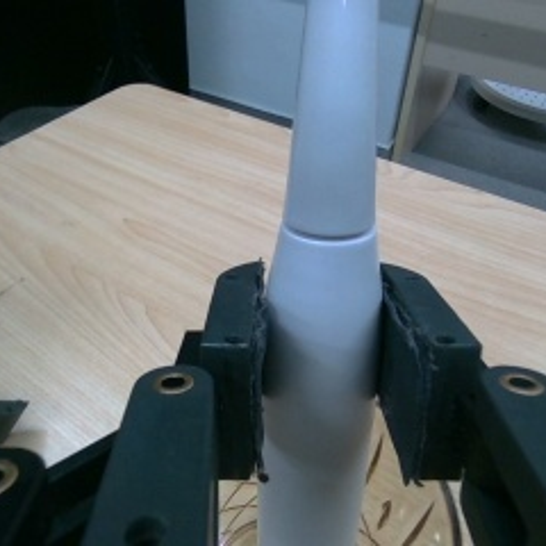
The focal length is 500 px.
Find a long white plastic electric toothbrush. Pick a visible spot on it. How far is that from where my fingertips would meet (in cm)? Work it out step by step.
Where the fingertips would meet: at (313, 301), depth ~ 11.2 cm
Long white plastic electric toothbrush: at (324, 294), depth ~ 8.5 cm
Ahead = object depth - fingertip depth = 8.5 - 11.2 = -2.7 cm
Right of the fingertips ~ 0.0 cm
Down from the fingertips ~ -0.3 cm
Distance = sqrt(ahead**2 + right**2 + down**2) = sqrt((-2.7)**2 + 0.0**2 + (-0.3)**2) = 2.7 cm
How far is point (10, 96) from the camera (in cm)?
144.7
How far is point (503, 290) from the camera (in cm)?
31.5
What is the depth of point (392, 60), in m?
1.319
